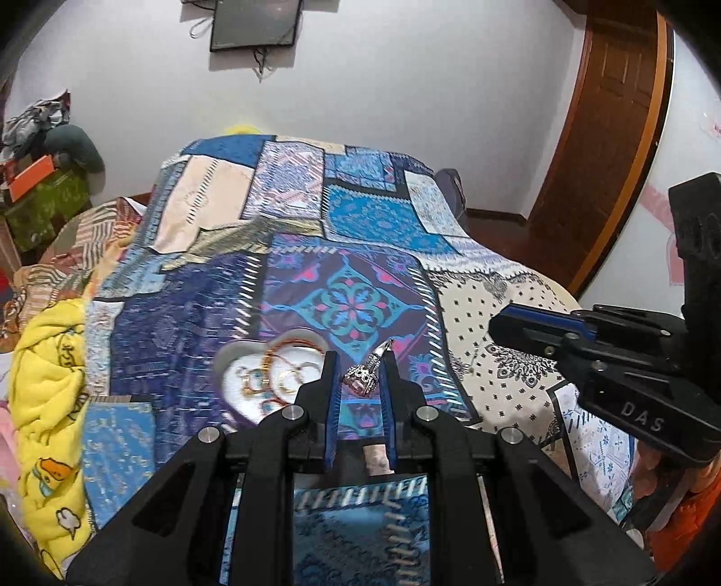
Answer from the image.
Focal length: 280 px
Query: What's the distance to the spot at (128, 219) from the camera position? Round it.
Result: 63 centimetres.
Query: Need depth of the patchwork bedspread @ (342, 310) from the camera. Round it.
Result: Roughly 28 centimetres.
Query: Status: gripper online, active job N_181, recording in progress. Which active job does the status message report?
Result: N_181
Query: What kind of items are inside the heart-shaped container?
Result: Jewellery
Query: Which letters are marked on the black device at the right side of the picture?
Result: The letters DAS
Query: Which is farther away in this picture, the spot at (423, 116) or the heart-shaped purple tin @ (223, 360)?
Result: My answer is the spot at (423, 116).
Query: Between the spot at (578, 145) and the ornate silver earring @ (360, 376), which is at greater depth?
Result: The spot at (578, 145) is farther.
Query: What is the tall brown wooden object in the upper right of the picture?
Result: Door
